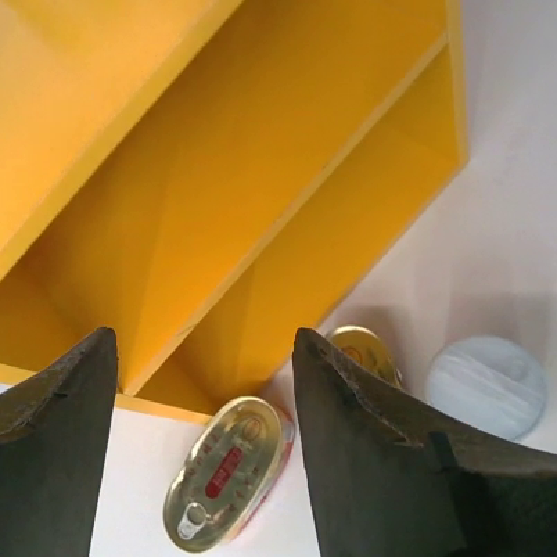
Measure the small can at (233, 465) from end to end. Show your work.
Actual size ≈ 14.6 cm
Edges: (181, 548), (271, 405)
Apparent size = √((271 - 181)² + (548 - 405)²) = 169 px
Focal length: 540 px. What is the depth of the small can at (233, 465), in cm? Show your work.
Distance from the camera = focal length × actual size / apparent size = 540 × 14.6 / 169 = 46.7 cm
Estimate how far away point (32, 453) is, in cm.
7.6
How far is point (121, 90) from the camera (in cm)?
22.9
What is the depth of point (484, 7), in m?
0.55
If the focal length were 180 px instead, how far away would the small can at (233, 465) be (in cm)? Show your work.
Distance from the camera = focal length × actual size / apparent size = 180 × 14.6 / 169 = 15.6 cm
